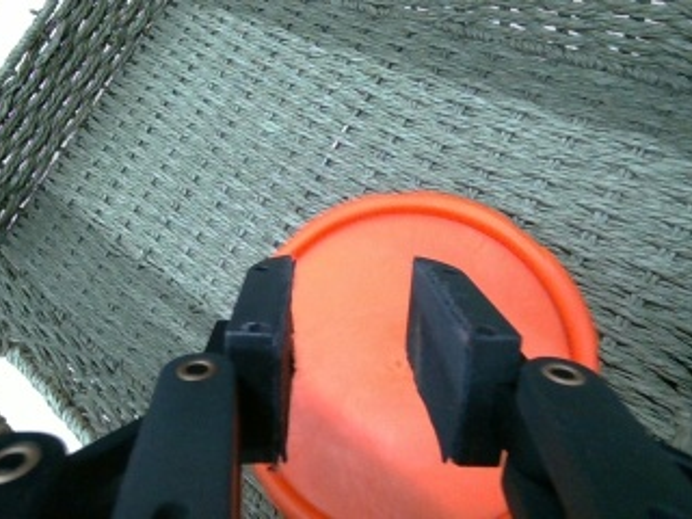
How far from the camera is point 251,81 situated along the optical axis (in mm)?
284

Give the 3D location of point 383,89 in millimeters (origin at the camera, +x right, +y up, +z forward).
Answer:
(20, 91, 255)

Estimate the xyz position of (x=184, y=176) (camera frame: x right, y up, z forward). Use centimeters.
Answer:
(-9.8, 5.1, 27.9)

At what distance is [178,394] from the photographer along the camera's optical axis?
2.47 inches

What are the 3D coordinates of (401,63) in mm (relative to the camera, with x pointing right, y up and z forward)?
(29, 105, 256)

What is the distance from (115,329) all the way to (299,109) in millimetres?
166

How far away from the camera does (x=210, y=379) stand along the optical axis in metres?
0.066

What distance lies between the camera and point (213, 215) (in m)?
0.264

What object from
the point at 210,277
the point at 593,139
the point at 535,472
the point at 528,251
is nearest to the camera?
the point at 535,472

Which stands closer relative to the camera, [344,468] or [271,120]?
[344,468]

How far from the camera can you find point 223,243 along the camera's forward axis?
10.15 inches

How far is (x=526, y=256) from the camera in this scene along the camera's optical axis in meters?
0.190

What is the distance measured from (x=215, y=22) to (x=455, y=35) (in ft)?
0.527

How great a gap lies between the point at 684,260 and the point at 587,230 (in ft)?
0.116

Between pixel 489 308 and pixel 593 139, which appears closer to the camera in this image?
pixel 489 308

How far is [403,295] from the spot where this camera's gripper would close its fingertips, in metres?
0.093

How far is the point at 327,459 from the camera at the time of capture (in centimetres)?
19.3

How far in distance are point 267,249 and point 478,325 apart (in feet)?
0.600

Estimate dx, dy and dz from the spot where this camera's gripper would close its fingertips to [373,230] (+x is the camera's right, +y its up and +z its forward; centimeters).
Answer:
(1.3, 2.0, 10.0)

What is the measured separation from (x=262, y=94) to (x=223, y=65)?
0.040 m

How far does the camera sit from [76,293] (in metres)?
0.277

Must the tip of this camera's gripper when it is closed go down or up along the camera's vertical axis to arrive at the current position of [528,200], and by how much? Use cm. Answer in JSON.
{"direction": "up", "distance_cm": 3.3}

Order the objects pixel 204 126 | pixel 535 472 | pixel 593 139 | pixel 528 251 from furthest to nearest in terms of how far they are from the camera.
1. pixel 204 126
2. pixel 593 139
3. pixel 528 251
4. pixel 535 472

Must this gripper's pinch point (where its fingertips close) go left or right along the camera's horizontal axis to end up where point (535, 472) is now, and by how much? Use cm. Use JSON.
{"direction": "right", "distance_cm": 2.7}

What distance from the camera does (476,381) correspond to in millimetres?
75

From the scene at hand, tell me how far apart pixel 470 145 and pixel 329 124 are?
76mm

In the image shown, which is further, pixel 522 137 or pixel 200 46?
pixel 200 46
